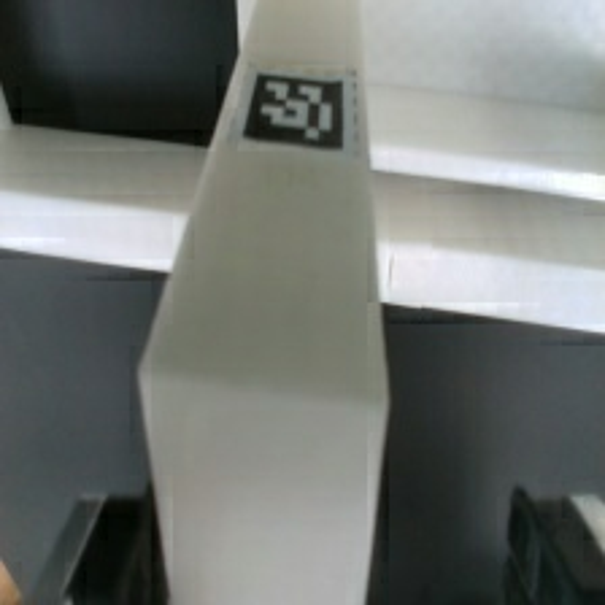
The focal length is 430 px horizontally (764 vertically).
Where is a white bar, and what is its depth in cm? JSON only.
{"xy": [263, 382], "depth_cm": 5.2}
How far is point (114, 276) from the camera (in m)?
0.253
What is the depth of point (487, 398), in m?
0.263
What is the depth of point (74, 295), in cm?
26.2
